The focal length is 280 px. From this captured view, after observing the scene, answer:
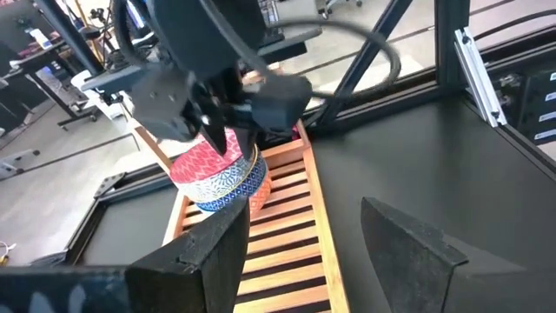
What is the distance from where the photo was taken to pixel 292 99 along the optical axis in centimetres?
23.6

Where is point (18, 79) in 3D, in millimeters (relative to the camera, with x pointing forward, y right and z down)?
(3717, -3491, -1063)

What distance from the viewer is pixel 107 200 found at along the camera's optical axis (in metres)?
0.591

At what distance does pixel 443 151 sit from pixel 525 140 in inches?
3.66

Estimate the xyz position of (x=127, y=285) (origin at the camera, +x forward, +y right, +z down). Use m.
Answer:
(0.036, -0.020, 0.016)

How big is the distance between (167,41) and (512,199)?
370 mm

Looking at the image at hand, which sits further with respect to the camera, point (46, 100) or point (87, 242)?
point (46, 100)

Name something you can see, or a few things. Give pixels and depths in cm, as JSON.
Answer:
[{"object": "black worktop", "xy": [417, 156], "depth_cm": 39.7}, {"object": "red bowl", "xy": [201, 163], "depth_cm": 36.9}, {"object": "blue bowl", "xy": [234, 184], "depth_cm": 35.4}, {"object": "light-wood shelf", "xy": [282, 230], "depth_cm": 38.7}, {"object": "nested red-topped small bowls", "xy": [217, 169], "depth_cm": 34.0}]

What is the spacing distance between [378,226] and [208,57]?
15.9 cm

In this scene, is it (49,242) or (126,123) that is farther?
(126,123)

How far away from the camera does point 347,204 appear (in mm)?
381

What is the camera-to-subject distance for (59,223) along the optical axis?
88.10 inches

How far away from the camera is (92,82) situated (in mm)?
899

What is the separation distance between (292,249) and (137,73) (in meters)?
0.768

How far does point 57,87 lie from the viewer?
3815 millimetres

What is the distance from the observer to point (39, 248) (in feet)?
6.855

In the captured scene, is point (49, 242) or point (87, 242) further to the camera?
point (49, 242)

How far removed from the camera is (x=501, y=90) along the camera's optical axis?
18.71 inches
